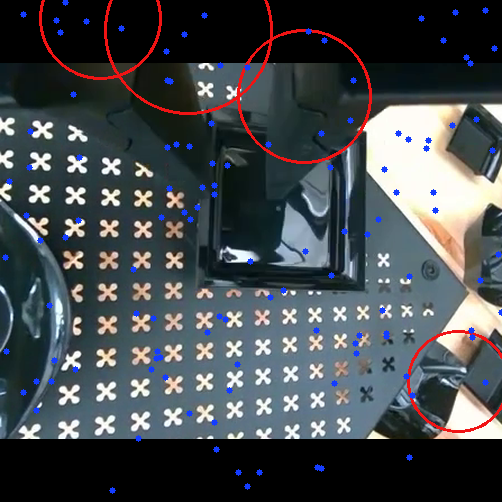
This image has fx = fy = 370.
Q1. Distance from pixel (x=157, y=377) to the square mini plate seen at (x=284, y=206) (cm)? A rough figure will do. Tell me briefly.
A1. approx 8 centimetres

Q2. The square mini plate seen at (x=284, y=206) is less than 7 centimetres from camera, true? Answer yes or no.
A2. No.

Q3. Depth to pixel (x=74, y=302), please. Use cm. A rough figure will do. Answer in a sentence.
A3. The camera is 13 centimetres from pixel (x=74, y=302).

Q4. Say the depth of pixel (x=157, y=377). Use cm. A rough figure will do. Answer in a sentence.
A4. It's roughly 13 centimetres from the lens.

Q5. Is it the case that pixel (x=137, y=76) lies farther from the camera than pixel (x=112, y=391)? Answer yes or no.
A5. No.

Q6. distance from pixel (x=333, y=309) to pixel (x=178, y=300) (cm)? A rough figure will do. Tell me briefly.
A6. About 6 centimetres, straight-line.

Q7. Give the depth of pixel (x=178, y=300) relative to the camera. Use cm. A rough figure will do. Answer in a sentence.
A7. It's about 14 centimetres away.

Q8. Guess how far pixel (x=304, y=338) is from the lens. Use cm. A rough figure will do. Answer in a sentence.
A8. That's 15 centimetres.

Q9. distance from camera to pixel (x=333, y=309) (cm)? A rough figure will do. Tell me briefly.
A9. 15 centimetres from the camera.

